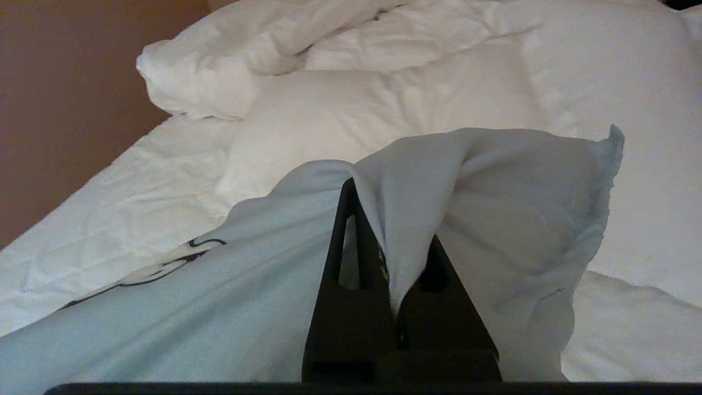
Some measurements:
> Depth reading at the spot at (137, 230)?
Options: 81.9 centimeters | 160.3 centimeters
81.9 centimeters
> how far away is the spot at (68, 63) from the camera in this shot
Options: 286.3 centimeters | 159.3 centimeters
159.3 centimeters
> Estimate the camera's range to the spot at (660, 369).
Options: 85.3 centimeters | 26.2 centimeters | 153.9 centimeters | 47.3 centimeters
47.3 centimeters
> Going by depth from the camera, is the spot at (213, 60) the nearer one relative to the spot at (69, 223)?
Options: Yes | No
No
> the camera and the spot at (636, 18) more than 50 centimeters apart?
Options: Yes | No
Yes
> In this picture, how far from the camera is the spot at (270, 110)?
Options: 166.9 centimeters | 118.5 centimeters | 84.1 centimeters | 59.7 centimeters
84.1 centimeters
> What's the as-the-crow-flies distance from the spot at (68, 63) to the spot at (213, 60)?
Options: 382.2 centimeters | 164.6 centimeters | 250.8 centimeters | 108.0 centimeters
108.0 centimeters
